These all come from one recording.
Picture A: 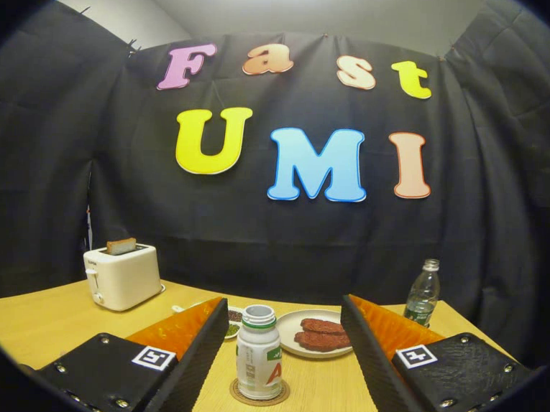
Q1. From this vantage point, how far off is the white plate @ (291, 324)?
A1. That's 479 mm.

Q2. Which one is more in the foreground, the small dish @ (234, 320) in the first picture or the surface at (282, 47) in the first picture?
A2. The small dish @ (234, 320) in the first picture is closest.

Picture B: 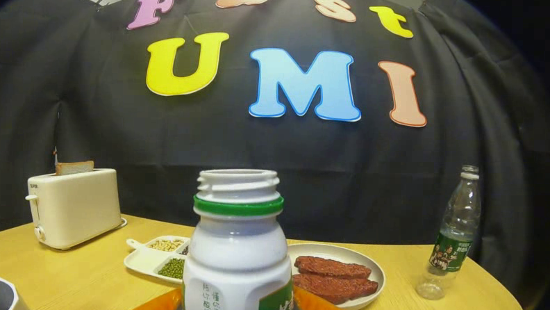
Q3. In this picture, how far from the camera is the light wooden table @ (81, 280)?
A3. The light wooden table @ (81, 280) sits about 194 mm away.

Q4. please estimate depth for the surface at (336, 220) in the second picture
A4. 662 mm, roughly.

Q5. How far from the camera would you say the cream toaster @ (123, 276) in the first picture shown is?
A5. Estimated at 477 mm.

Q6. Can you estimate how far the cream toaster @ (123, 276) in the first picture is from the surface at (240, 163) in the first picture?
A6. Roughly 580 mm.

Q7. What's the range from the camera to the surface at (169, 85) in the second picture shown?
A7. It's roughly 702 mm from the lens.

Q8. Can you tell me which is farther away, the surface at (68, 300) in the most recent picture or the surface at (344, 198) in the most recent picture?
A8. The more distant is the surface at (344, 198) in the most recent picture.

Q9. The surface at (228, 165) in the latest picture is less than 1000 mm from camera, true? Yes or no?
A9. yes

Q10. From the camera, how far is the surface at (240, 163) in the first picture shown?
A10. Roughly 840 mm.

